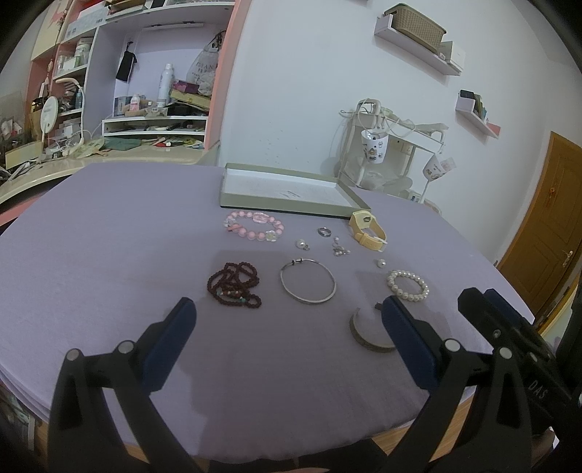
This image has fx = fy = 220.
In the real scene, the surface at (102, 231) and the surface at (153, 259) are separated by 5 in, point to point.
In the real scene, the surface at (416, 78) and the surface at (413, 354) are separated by 52 in, point to point.
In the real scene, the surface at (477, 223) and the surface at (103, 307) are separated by 87 in, point to point.
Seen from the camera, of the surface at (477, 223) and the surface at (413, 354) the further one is the surface at (477, 223).
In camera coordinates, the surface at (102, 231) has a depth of 9 in.
